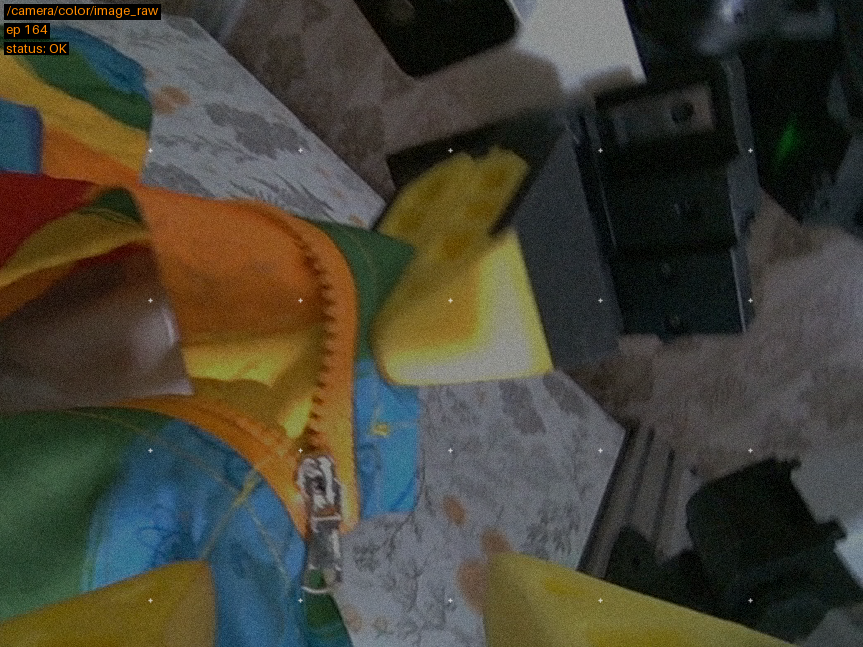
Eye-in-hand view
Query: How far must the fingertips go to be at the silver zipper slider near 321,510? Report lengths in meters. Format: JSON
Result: {"result_m": 0.036}
